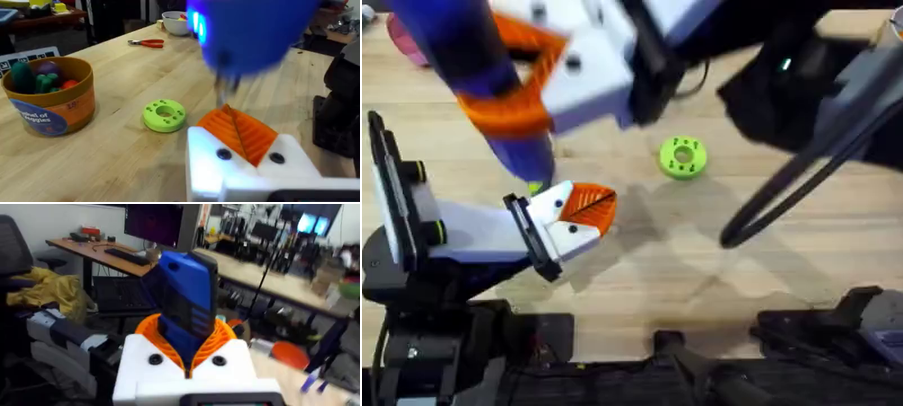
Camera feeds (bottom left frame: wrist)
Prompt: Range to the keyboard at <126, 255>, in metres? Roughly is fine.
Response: 1.83 m, roughly.

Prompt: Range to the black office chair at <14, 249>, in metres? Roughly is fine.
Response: 1.47 m, roughly.

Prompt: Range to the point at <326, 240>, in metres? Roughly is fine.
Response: 5.12 m, roughly.

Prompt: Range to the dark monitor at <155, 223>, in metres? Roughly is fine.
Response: 1.85 m, roughly.

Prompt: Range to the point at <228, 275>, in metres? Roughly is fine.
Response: 2.10 m, roughly.

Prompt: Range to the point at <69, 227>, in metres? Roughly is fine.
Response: 1.94 m, roughly.

